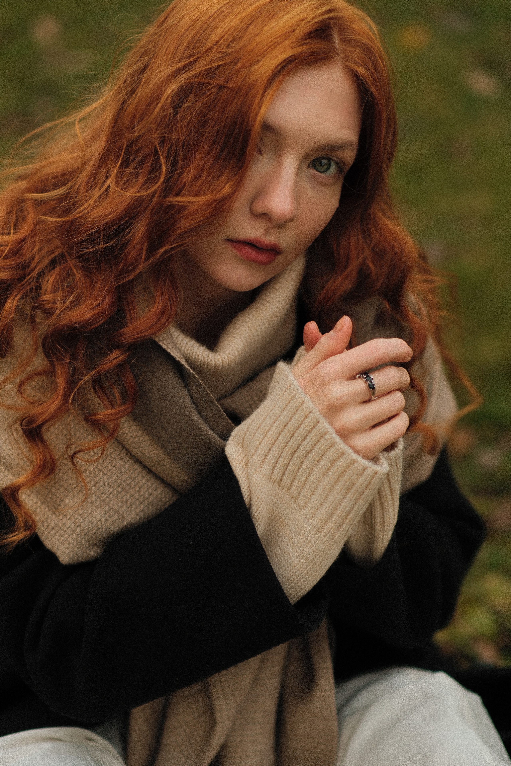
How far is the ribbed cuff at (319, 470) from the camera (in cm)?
116.0
